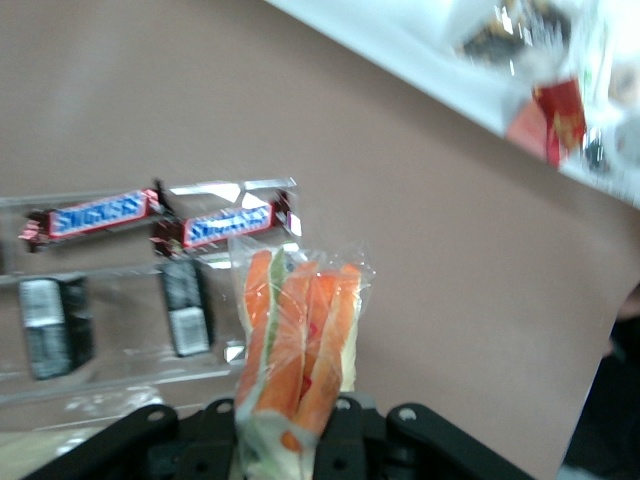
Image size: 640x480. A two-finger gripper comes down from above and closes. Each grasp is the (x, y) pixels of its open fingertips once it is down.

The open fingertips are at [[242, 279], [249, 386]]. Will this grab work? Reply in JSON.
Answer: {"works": false, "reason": "misses"}

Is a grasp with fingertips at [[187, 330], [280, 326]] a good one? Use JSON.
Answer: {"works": false, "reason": "finger_hits_object"}

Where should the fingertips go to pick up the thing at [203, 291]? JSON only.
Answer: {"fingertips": [[160, 310], [226, 297]]}

